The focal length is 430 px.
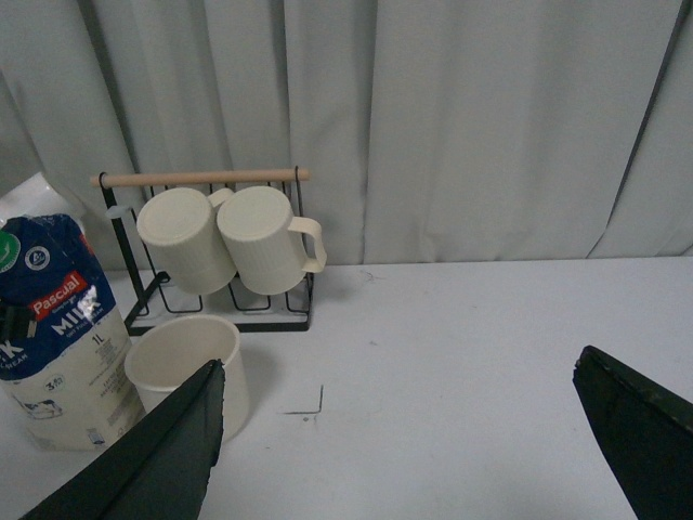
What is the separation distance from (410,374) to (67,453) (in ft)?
1.08

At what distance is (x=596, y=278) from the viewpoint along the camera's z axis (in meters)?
0.60

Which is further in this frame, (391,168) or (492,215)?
(492,215)

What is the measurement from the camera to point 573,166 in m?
0.55

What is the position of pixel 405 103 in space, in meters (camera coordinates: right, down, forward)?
(0.067, -0.184, 0.490)

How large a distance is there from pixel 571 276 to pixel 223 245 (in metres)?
0.47

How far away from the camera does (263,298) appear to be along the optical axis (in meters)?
0.55

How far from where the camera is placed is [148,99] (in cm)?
50.4

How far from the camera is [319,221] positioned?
59.2cm

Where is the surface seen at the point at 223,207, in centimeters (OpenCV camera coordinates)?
(-12.5, -5.9, 43.7)

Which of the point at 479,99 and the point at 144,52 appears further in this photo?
the point at 479,99

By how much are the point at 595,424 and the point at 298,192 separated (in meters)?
0.42

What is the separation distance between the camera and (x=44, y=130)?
50.6cm

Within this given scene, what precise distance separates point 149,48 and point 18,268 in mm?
287

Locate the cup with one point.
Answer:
(191,363)

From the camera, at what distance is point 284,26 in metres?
0.44

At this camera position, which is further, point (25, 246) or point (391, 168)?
point (391, 168)

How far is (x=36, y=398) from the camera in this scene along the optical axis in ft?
1.05
